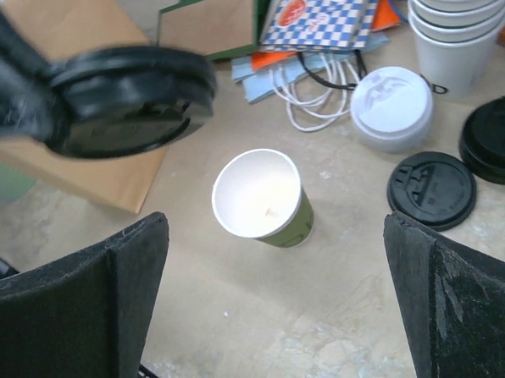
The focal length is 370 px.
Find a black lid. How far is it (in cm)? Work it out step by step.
Position in the image: (430, 183)
Edge pixels: (395, 169), (473, 208)
Apparent size = √((473 − 395)² + (208 − 169)²) = 87 px
Physical size ≈ 8.6 cm
Depth = focal length × physical size ÷ apparent size = 370 × 8.6 ÷ 87 = 36.6 cm
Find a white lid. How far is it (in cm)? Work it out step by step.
Position in the image: (391, 102)
Edge pixels: (370, 134), (410, 71)
Apparent size = √((410 − 370)² + (134 − 71)²) = 75 px
Physical size ≈ 8.3 cm
Depth = focal length × physical size ÷ apparent size = 370 × 8.3 ÷ 75 = 40.9 cm
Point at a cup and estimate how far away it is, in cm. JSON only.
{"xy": [258, 199], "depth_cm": 39.2}
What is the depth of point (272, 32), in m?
0.519
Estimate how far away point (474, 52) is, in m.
0.345
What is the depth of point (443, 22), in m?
0.319
